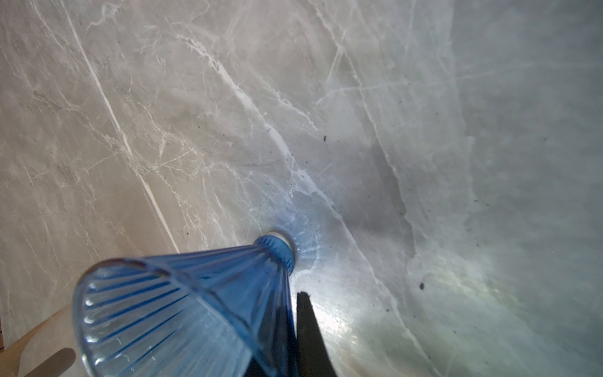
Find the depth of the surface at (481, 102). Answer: Around 9.3 centimeters.
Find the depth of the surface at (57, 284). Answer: Around 28.1 centimeters.
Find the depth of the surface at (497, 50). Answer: Around 8.9 centimeters.
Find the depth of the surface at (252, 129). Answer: Around 13.9 centimeters.
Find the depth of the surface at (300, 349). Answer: Around 6.4 centimeters.
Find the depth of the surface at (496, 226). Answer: Around 9.5 centimeters.
